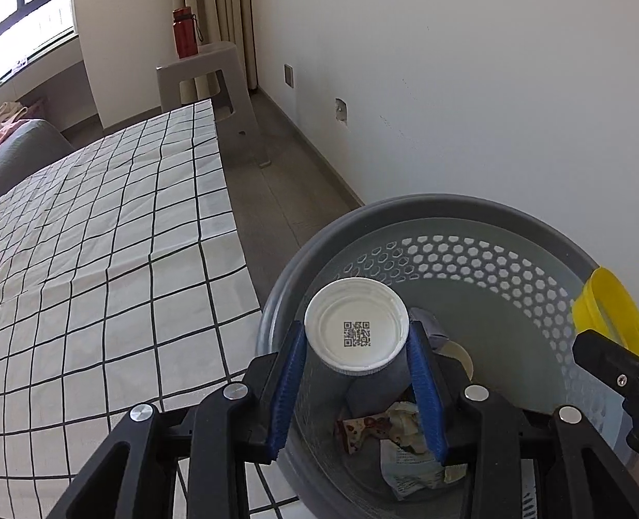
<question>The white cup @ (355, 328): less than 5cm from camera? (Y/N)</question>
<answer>N.</answer>
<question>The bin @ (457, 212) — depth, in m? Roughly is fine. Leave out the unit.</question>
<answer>0.24</answer>
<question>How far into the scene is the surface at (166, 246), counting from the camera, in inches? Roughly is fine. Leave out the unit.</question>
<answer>10</answer>
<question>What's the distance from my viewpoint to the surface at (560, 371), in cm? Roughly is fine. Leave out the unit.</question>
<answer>21</answer>
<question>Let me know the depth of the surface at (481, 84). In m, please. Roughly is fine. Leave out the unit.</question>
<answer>0.36</answer>
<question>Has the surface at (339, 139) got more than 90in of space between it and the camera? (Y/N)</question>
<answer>N.</answer>
